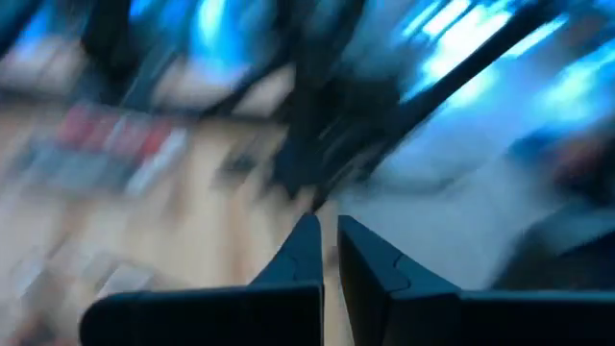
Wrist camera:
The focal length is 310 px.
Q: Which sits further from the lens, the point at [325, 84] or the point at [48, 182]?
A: point at [48, 182]
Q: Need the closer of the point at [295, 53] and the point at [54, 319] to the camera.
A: point at [295, 53]
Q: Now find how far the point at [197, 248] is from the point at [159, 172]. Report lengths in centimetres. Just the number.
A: 15.4
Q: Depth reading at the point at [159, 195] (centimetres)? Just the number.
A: 49.1
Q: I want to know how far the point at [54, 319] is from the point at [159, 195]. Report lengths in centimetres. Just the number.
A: 20.0
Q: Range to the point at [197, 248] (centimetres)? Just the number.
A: 45.6
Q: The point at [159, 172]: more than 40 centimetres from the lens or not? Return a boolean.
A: true
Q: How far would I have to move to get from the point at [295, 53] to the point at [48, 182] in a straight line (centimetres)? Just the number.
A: 42.4
